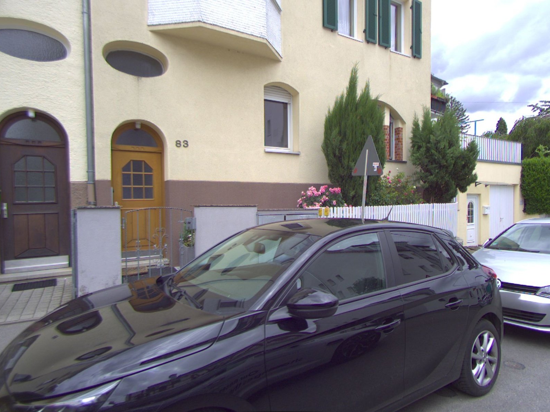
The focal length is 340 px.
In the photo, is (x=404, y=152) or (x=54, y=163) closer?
(x=54, y=163)

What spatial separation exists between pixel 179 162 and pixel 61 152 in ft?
6.74

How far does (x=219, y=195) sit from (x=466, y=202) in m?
10.5

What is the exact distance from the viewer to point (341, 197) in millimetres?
8062

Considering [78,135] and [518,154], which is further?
[518,154]

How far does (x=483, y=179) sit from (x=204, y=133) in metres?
11.4

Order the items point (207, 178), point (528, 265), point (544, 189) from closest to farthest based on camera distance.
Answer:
point (528, 265)
point (207, 178)
point (544, 189)

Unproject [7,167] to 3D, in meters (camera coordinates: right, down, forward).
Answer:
(-4.56, -0.64, 5.91)

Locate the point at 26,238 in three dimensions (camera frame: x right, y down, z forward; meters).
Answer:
(-4.34, 0.55, 6.05)

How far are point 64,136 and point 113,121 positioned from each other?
0.87 meters

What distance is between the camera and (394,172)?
10216mm

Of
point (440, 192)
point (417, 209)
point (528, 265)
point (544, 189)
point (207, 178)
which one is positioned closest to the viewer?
point (528, 265)

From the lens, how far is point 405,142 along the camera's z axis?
34.2ft

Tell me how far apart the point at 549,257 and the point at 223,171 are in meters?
5.81

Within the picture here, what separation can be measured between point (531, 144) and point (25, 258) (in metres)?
20.5

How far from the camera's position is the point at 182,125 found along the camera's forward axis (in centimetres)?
700

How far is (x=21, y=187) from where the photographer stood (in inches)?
236

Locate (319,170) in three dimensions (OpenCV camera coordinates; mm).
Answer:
(1184, -896, 8818)

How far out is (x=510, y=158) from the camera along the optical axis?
14508mm

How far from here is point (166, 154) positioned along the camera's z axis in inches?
272

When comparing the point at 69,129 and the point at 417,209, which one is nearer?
the point at 69,129

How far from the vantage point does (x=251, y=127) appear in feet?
25.6

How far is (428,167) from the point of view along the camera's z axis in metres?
9.23
